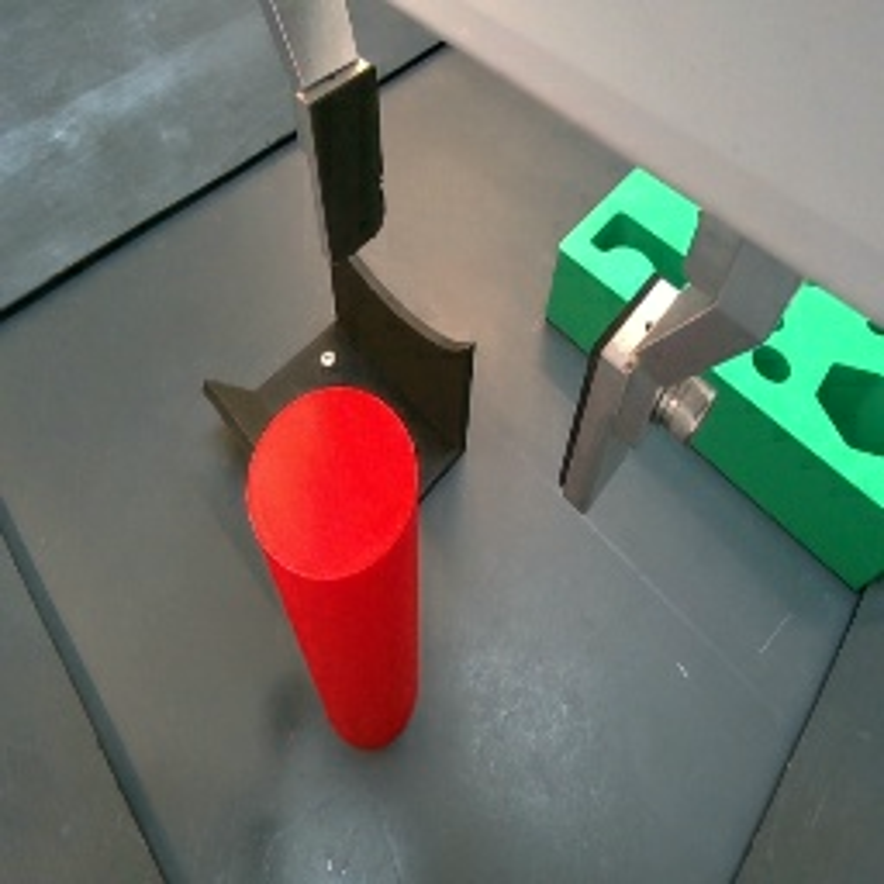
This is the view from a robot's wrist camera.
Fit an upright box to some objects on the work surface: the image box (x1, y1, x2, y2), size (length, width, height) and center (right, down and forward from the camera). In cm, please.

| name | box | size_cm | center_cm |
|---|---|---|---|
| red cylinder | [245, 387, 418, 749] | [4.9, 4.7, 15.0] | [-3.3, 5.2, 21.6] |

